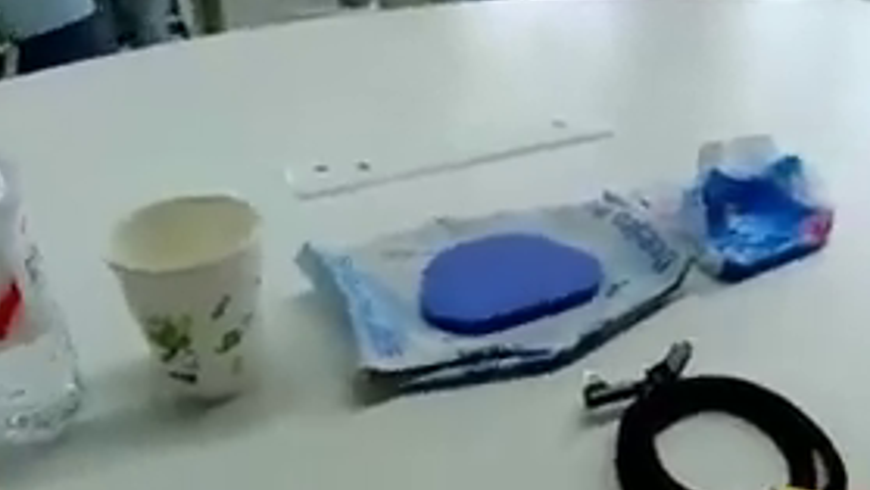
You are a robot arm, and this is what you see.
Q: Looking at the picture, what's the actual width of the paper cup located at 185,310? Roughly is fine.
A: about 0.06 metres
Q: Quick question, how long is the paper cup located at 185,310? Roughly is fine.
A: about 0.09 metres
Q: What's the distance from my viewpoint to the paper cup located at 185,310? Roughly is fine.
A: about 0.27 metres
